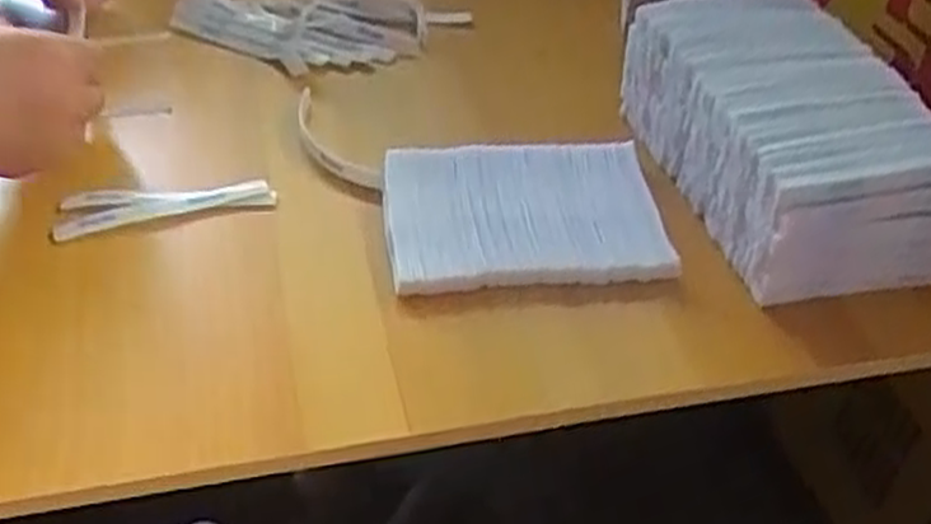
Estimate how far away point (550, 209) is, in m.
0.551
